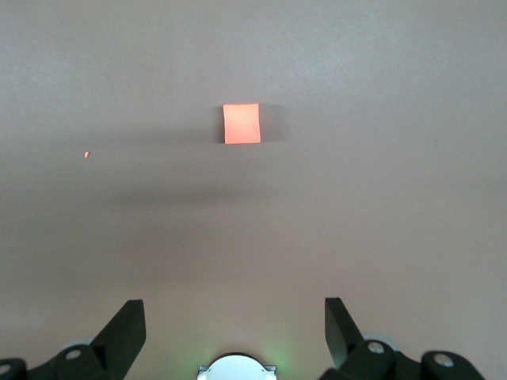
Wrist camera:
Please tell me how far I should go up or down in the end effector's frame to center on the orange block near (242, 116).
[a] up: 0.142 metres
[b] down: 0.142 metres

[a]

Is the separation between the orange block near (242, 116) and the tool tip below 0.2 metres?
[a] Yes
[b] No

[b]

